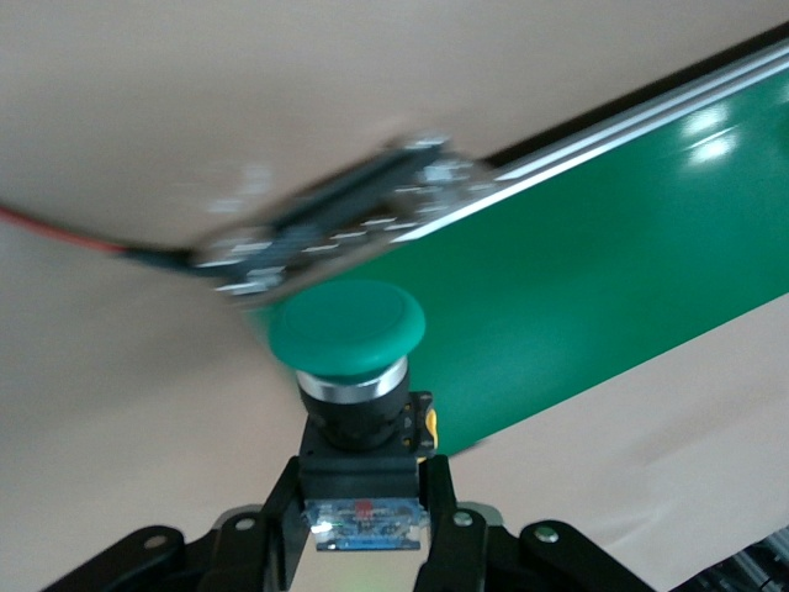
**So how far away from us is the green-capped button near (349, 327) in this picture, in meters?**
0.110 m.

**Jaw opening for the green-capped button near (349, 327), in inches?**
1.4 in.

